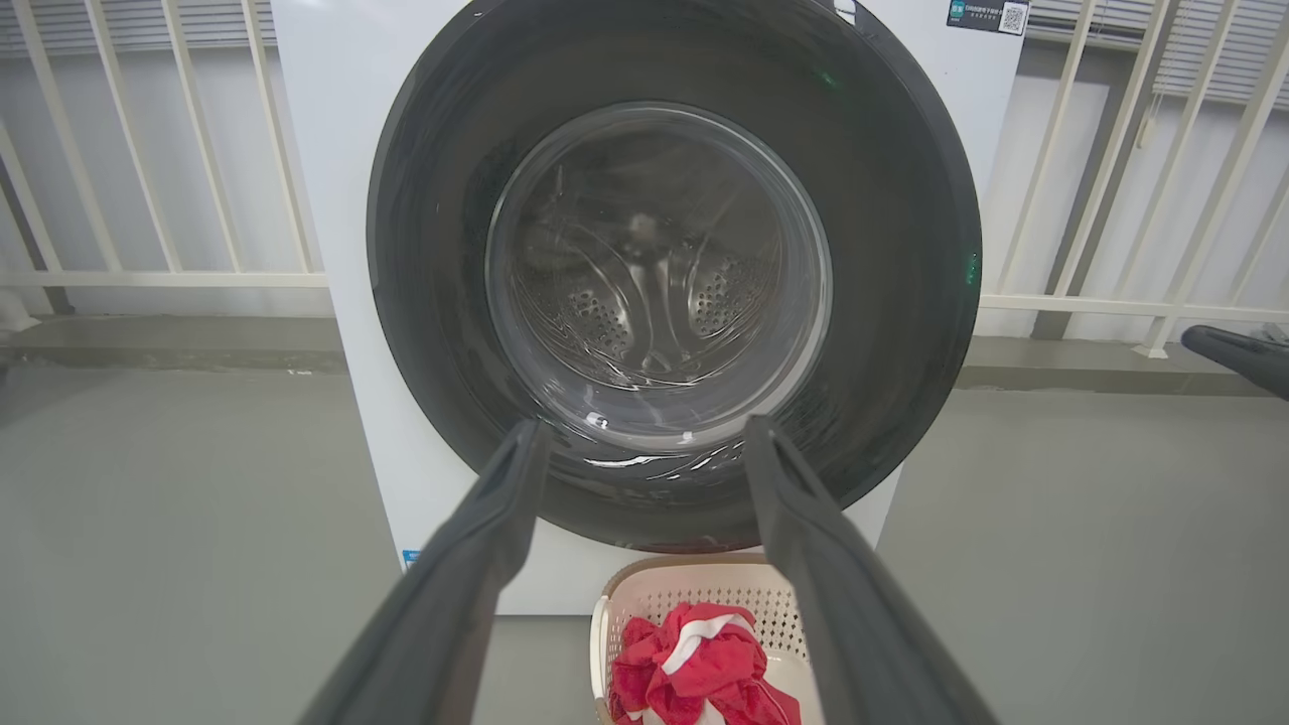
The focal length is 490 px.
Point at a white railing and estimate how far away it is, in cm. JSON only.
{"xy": [150, 277], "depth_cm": 135.1}
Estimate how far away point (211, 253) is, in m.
1.354
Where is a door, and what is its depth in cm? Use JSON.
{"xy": [906, 252], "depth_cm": 36.9}
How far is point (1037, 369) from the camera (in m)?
1.390
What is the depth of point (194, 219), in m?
1.310
